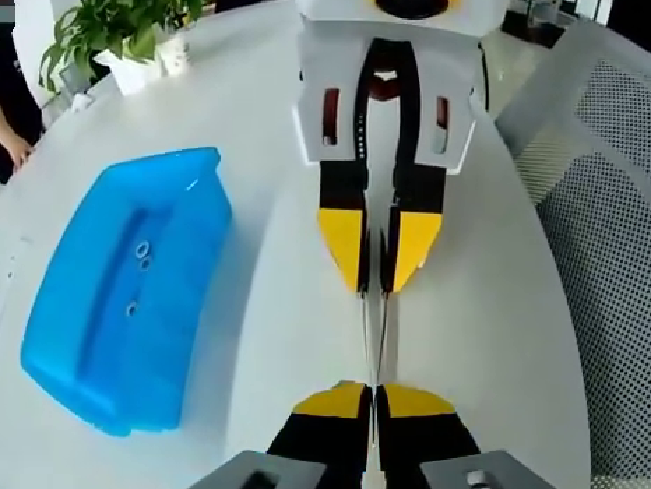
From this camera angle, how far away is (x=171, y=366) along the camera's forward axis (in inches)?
4.95

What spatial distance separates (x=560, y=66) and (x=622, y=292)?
0.692ft

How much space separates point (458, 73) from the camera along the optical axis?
10.6 centimetres

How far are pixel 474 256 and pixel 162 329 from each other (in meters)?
0.179

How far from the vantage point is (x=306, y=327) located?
0.496 ft

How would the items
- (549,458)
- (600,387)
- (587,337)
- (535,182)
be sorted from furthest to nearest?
(535,182), (587,337), (600,387), (549,458)

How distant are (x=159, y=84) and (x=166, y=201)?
425 millimetres

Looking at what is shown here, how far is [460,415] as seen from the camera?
0.113 metres

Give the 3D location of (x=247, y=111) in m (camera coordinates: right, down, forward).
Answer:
(-0.092, -0.149, 0.301)

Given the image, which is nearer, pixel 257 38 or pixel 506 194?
pixel 506 194

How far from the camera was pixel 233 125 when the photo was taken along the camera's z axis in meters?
0.285

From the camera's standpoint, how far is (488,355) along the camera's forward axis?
0.128 metres

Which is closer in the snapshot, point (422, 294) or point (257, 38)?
point (422, 294)

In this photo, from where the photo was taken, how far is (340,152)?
126 millimetres

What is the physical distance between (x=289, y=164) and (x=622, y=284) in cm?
26.5

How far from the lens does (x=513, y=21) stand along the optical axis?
2.728 meters

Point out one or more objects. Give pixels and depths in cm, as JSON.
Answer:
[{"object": "tweezers", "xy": [382, 337], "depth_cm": 14.3}]

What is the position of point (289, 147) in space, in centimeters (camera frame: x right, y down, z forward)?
(-3.3, -8.4, 24.7)
